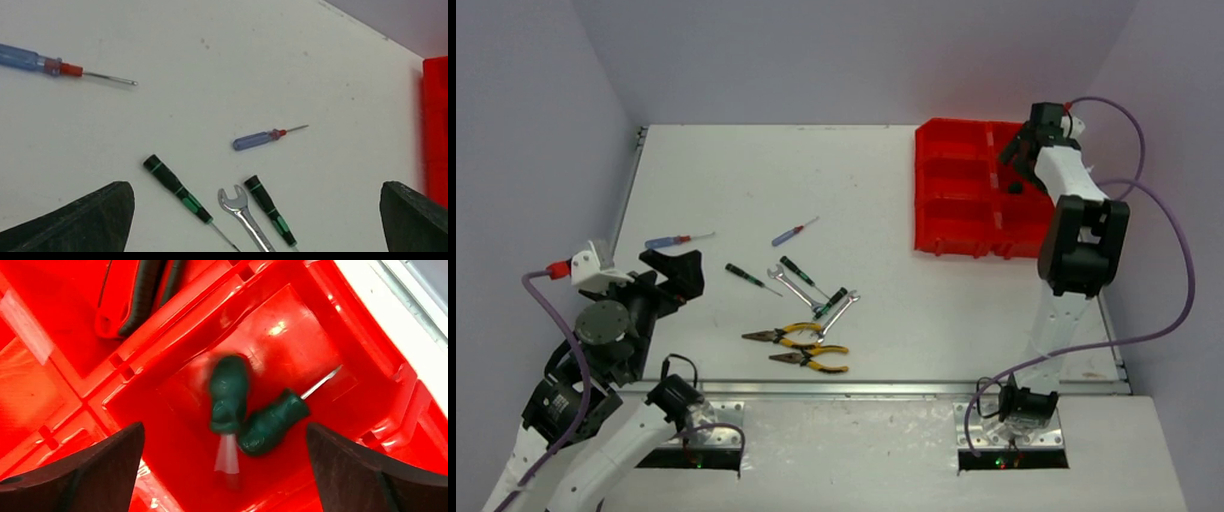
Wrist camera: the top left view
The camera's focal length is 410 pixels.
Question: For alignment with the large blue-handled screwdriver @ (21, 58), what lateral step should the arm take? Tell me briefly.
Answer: Approximately 25.2cm to the left.

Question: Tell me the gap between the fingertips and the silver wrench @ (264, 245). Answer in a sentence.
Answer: Distance is 34.6cm.

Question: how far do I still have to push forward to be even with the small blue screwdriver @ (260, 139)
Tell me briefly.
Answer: Around 26.5cm forward.

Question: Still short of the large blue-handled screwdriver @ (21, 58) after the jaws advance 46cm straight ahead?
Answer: nope

